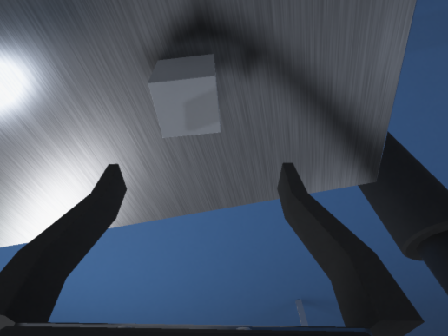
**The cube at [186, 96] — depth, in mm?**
155 mm.

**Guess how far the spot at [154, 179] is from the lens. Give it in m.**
0.260 m.

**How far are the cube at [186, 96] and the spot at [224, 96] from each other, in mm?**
54 mm.

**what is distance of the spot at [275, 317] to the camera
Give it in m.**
2.355 m.

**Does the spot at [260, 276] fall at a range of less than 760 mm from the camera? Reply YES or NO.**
NO.

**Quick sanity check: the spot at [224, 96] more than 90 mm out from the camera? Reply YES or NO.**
YES.

